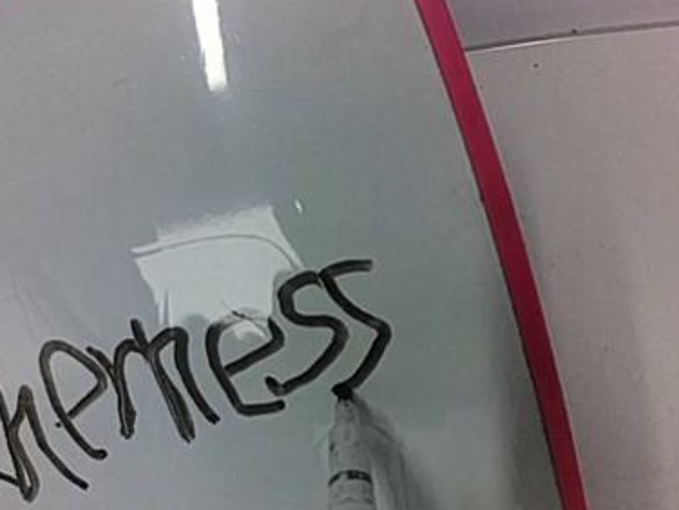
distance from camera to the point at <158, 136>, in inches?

5.1 inches

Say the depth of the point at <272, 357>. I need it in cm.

13.6 centimetres

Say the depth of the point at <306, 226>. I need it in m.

0.130 metres

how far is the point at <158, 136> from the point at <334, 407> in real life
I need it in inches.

2.8 inches

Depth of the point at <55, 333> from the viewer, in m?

0.140 metres

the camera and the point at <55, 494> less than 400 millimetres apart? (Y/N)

Y

